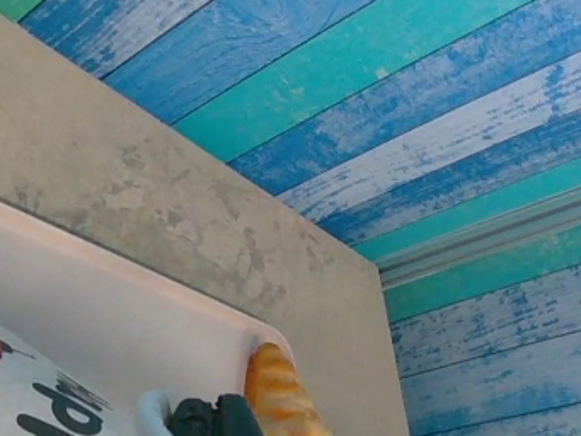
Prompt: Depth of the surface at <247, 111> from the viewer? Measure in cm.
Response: 67.0 centimeters

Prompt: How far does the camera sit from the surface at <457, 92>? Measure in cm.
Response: 69.6 centimeters

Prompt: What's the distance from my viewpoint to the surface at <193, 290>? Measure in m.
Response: 0.555 meters

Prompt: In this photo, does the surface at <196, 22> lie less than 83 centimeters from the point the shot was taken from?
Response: yes

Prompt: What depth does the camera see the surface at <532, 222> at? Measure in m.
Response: 0.913 meters

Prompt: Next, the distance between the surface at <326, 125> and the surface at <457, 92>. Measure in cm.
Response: 13.5 centimeters

